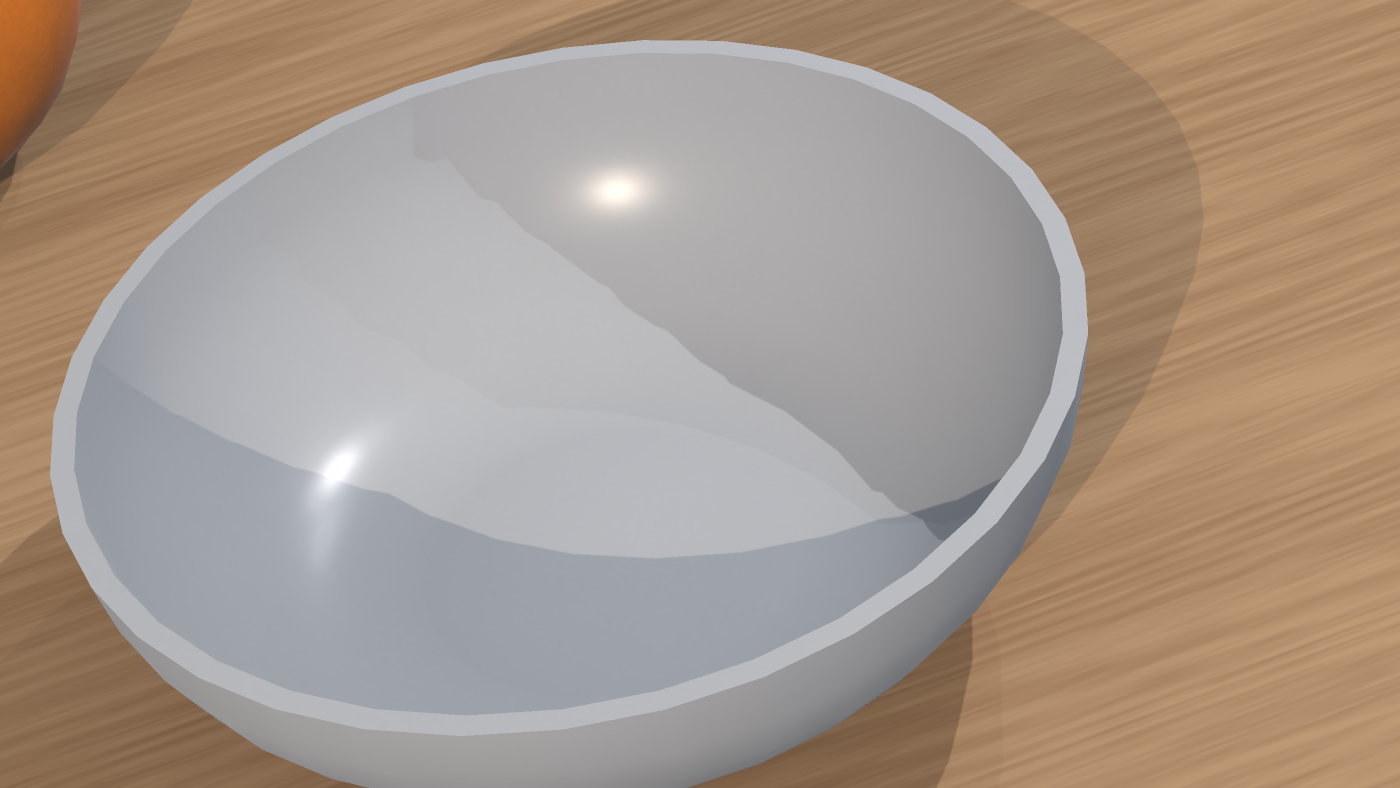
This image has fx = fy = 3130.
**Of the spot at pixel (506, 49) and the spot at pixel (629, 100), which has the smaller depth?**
The spot at pixel (629, 100).

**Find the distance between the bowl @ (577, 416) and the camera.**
431 mm.

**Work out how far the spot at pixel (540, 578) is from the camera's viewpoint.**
408 mm.

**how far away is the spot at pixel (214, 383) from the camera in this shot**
419 mm.

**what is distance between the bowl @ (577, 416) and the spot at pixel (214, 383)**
50 mm.

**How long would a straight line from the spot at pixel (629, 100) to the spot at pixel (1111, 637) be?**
104 mm.

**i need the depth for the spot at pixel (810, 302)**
429 mm.

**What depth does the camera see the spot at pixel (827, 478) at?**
414 mm.

